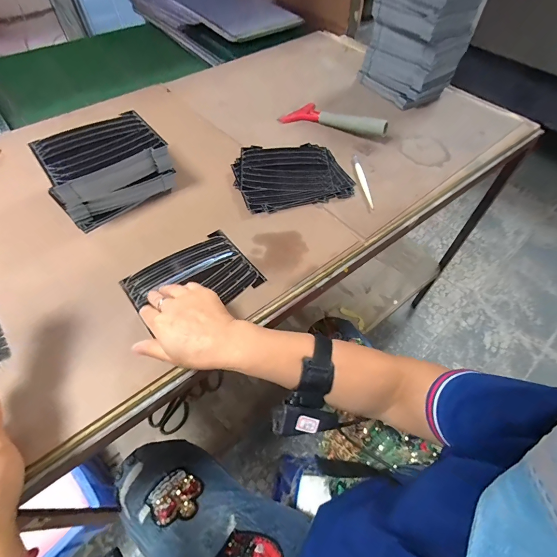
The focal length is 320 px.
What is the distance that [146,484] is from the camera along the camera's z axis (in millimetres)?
489

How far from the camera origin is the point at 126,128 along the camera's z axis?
48.4 centimetres

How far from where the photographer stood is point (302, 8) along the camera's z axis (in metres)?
1.14

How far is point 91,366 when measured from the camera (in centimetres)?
36.5

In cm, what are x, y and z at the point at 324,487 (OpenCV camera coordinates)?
(7.7, 35.0, 52.8)

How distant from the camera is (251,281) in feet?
1.40

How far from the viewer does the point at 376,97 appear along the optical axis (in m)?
0.70

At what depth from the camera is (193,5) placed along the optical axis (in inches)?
42.53

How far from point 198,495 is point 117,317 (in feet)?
1.01

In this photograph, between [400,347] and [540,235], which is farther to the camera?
[540,235]

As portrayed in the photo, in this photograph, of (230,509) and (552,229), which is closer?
(230,509)

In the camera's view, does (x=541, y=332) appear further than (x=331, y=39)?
Yes

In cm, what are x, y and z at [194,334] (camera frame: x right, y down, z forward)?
(-8.4, 5.6, 31.7)

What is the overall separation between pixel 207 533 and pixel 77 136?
1.973ft

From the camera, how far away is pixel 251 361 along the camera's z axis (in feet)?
1.06

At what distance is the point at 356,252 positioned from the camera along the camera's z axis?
18.59 inches

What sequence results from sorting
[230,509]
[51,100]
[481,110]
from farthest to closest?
1. [51,100]
2. [481,110]
3. [230,509]

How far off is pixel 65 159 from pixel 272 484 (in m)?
0.93

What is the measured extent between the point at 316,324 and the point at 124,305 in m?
0.41

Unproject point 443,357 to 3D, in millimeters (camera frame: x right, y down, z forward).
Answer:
(592, 283, 1134)

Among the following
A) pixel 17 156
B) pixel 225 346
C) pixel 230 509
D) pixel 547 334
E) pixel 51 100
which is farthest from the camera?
pixel 547 334

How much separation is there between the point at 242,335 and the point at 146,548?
0.39 metres

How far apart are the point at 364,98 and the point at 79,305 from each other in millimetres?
702
